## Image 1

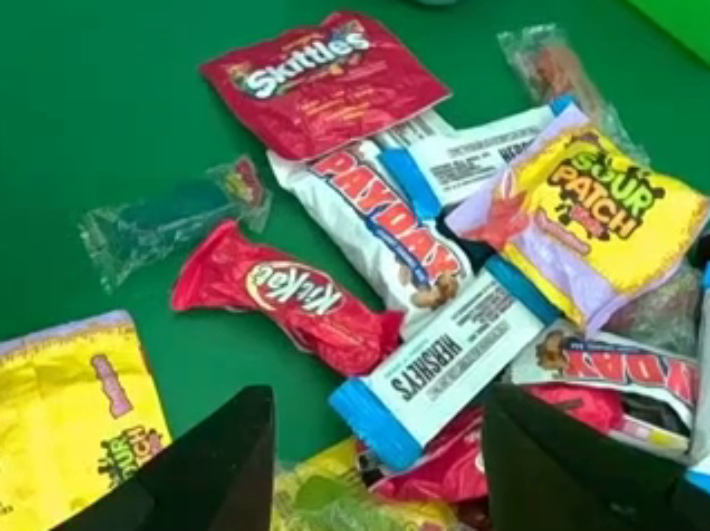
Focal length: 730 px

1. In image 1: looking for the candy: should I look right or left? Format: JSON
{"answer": "left"}
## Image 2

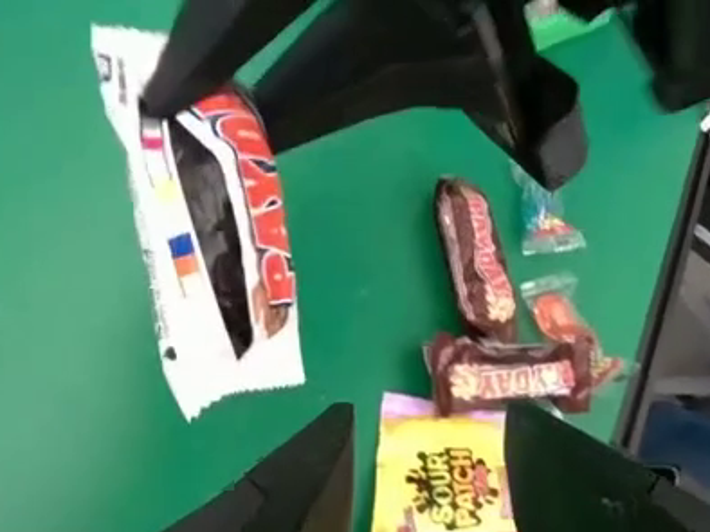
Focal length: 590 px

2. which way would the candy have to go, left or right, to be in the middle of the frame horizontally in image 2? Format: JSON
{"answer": "left"}
